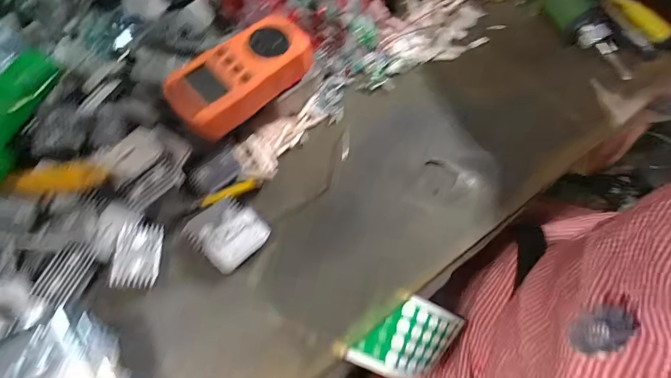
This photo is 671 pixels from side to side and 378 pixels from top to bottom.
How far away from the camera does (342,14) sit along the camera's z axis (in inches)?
15.43

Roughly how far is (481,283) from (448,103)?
19.4cm

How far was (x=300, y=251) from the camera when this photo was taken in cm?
30.9

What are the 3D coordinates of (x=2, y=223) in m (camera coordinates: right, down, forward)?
(-0.244, 0.025, 0.263)

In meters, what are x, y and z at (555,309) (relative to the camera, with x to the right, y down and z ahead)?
(0.163, 0.090, 0.266)

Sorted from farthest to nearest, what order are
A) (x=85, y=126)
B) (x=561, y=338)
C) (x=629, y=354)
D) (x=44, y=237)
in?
(x=85, y=126) > (x=44, y=237) > (x=561, y=338) > (x=629, y=354)

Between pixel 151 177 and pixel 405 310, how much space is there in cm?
24.3

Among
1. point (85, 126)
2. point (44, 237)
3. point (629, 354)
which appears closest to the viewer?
point (629, 354)

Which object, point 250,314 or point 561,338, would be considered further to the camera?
point 250,314

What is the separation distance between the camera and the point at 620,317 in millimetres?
206

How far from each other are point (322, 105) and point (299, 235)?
0.14m

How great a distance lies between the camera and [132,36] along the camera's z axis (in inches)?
15.23

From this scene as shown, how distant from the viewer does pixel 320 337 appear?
0.28m

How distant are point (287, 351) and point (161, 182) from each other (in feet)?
0.58

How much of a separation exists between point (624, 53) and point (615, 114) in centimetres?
7.6

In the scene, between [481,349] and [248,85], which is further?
[481,349]

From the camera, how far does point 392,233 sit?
0.32 meters

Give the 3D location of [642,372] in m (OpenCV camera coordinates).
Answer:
(0.155, 0.092, 0.181)

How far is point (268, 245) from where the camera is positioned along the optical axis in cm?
31.1

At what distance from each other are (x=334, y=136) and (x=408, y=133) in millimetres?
75

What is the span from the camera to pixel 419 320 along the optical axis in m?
0.29

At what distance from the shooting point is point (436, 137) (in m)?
0.36

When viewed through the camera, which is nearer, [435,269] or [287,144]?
[435,269]
